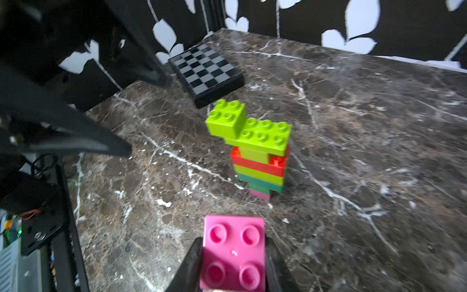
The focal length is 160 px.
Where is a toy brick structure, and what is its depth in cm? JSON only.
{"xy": [258, 139], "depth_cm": 16.0}
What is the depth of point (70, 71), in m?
0.495
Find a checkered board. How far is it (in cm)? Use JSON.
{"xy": [210, 77], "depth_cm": 44.2}
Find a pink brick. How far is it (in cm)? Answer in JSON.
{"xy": [232, 269], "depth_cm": 7.9}
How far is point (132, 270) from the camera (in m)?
0.235
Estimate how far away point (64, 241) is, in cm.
28.0
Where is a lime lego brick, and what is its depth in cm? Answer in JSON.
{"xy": [226, 120], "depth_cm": 15.9}
